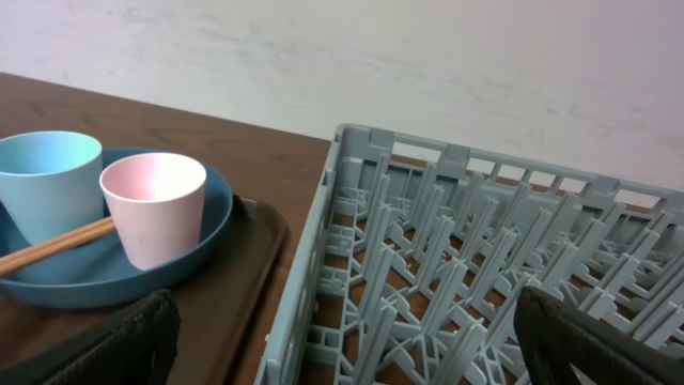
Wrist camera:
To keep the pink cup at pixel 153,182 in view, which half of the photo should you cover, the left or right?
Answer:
right
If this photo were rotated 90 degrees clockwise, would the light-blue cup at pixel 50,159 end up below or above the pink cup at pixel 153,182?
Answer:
above
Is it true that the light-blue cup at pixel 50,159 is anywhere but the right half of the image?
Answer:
yes
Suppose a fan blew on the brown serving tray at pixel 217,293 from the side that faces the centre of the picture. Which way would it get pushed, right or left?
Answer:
left
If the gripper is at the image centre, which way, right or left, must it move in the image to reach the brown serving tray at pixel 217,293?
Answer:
left
